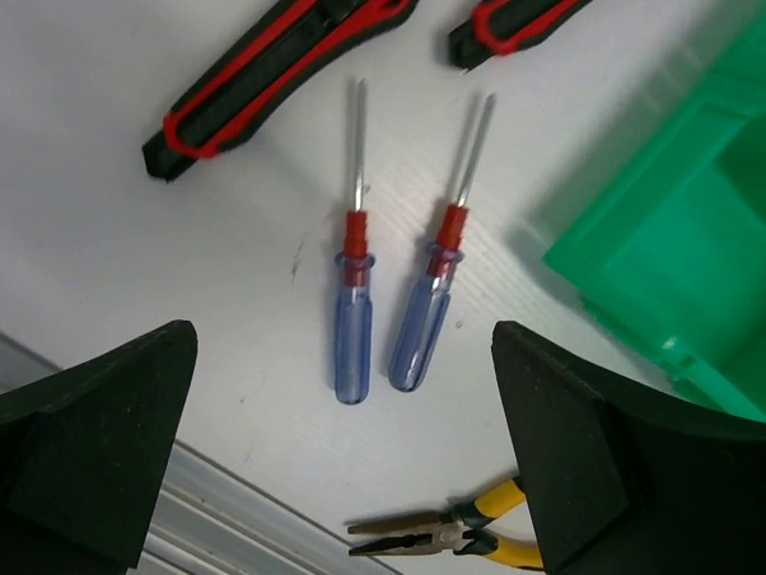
The pliers sideways from the fingers: how far?
Answer:
46mm to the right
Please report the distance between the fingertips and the blue-handled screwdriver at pixel x=428, y=304.
Answer:
approx. 114mm
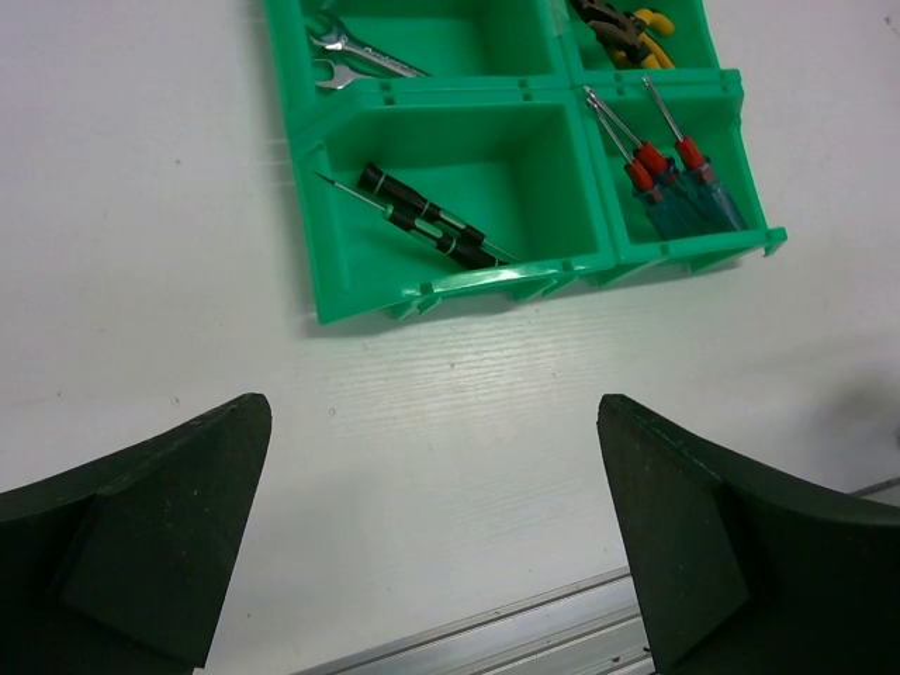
The bright green plastic tray at pixel x=495, y=137 sideways from the fingers: how far?
Answer:
34mm to the right
Please report the distance between the fingertips and the silver wrench at pixel x=335, y=38.
Answer:
approx. 343mm
